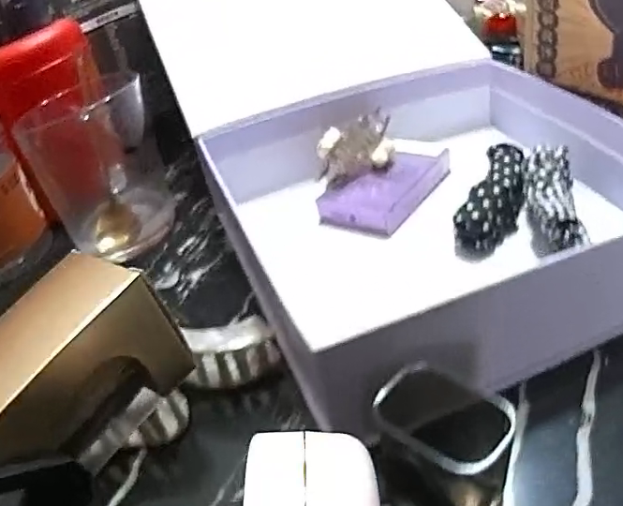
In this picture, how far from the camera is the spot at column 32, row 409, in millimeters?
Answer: 123 mm.
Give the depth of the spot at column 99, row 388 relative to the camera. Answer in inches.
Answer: 5.3 in.
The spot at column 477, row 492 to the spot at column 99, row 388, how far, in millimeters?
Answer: 117 mm.
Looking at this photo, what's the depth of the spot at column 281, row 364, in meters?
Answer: 0.267 m.
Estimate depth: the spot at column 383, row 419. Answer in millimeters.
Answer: 180 mm.
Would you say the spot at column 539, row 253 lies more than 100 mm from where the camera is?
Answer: Yes.
